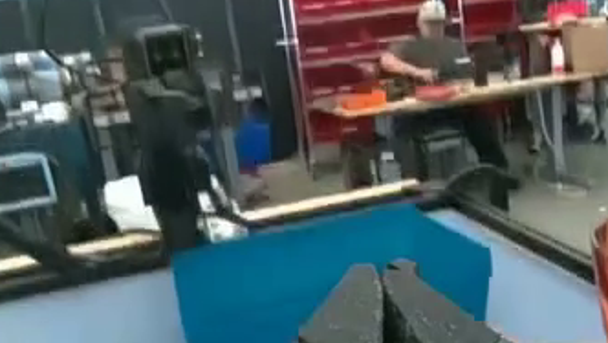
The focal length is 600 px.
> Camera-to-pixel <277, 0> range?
470 centimeters
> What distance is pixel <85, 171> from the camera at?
278 centimeters
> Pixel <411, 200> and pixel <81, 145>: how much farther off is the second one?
194 centimeters
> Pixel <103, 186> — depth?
284 centimeters
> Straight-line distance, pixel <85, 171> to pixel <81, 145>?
12 centimeters
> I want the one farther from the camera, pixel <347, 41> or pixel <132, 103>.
pixel <347, 41>
